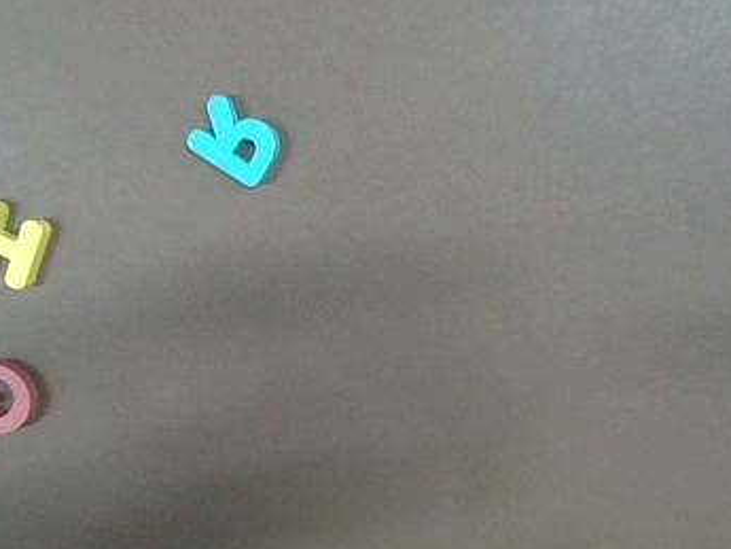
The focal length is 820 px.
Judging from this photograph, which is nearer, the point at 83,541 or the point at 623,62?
the point at 623,62

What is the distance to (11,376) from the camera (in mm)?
364

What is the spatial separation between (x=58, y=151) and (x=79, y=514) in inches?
6.53

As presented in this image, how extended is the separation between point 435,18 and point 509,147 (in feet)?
0.194

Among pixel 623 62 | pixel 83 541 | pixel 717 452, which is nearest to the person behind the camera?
pixel 623 62

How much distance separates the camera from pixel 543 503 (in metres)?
0.356

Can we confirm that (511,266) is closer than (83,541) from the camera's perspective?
Yes

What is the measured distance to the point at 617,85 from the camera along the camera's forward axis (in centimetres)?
32.5

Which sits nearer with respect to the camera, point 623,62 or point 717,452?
point 623,62

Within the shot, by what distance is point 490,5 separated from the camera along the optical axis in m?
0.325

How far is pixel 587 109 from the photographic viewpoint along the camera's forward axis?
32.8 cm

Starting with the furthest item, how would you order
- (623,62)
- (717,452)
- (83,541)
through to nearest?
(83,541), (717,452), (623,62)

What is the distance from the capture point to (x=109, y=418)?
14.60 inches

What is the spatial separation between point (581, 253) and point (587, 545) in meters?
0.131

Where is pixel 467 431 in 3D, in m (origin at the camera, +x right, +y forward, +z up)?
(0.044, 0.354, -0.068)

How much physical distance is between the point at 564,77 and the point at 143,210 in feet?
0.602

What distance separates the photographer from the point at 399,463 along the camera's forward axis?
36.0 cm

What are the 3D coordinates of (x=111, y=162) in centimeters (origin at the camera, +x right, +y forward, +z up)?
(-10.7, 35.2, 4.7)

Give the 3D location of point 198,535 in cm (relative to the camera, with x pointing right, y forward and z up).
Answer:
(-7.7, 37.6, -12.0)

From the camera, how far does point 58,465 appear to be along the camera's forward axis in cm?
37.7

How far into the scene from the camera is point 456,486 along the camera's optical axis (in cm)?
35.9

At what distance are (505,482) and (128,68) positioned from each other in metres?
0.238

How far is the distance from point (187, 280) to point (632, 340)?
0.627ft
